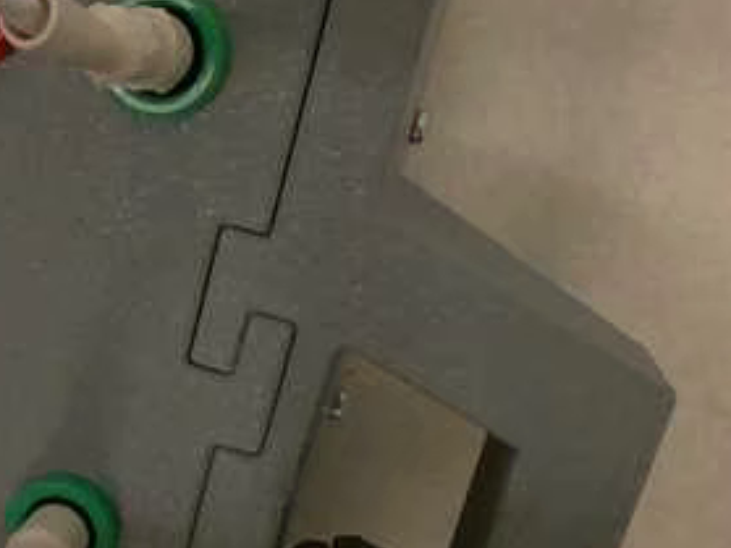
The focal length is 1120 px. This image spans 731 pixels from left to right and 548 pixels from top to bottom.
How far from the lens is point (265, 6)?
11.7cm

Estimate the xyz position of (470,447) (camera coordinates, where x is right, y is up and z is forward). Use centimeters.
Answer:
(1.8, -3.1, 19.9)

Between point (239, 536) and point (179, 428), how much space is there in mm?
15

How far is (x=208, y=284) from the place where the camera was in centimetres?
12.3

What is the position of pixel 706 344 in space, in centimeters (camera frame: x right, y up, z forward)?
(5.9, -1.3, 20.0)

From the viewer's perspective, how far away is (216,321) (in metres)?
0.123

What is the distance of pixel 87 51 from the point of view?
0.097 metres

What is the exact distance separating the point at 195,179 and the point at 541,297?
40 millimetres

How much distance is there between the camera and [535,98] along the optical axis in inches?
7.67

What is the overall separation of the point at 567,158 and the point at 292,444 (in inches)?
3.58

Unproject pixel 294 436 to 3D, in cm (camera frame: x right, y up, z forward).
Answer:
(-0.8, -1.9, 12.5)

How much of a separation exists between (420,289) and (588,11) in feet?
0.291

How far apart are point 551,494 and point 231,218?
46mm

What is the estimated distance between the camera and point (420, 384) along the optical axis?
123 millimetres

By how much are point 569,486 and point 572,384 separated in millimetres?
12

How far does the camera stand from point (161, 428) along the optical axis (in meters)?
0.126

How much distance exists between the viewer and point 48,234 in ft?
0.403

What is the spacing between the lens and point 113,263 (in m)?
0.123
